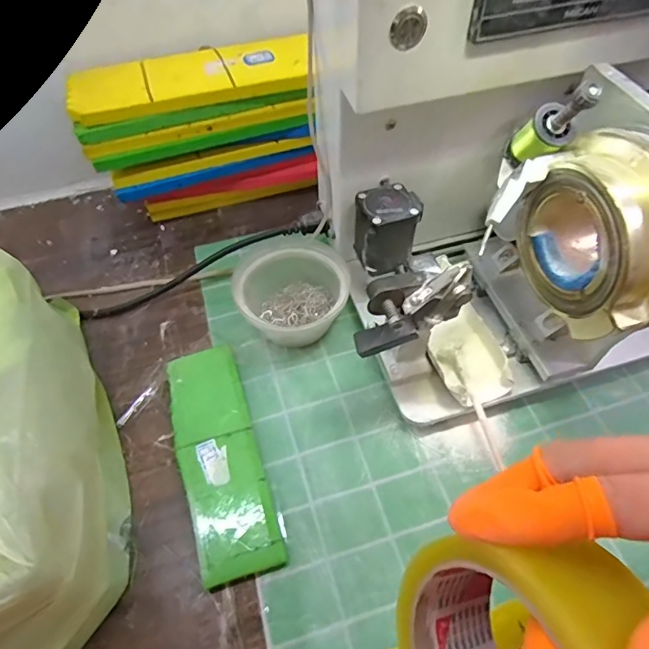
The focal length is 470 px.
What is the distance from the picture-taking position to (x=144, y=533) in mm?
336

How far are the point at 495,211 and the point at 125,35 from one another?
0.391m

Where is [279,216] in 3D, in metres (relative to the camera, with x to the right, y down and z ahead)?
(-0.051, -0.120, 0.524)

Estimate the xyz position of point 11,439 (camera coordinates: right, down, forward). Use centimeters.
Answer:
(-16.9, 6.2, 25.5)

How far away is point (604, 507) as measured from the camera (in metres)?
0.164

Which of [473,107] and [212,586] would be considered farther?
[473,107]

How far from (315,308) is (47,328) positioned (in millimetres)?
206

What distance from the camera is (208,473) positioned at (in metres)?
0.345

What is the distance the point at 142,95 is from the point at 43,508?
34.9 cm

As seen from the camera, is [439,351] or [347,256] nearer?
[439,351]

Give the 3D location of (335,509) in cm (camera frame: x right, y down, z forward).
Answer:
(0.8, 13.4, 34.1)

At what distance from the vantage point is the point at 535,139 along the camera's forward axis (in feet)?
0.936

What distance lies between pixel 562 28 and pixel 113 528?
0.435m

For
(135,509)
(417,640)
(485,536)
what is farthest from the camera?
(135,509)

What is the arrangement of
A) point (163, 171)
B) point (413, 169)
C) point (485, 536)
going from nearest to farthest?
point (485, 536) → point (413, 169) → point (163, 171)

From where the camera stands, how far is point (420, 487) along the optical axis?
348 millimetres

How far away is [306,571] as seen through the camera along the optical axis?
1.036ft

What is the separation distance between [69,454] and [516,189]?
1.034ft

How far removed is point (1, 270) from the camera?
340 mm

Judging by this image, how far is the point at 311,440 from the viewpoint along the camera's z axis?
0.372m

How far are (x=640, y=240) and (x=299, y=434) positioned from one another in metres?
0.262

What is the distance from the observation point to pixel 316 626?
0.985ft

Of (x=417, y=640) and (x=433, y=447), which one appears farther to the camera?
(x=433, y=447)
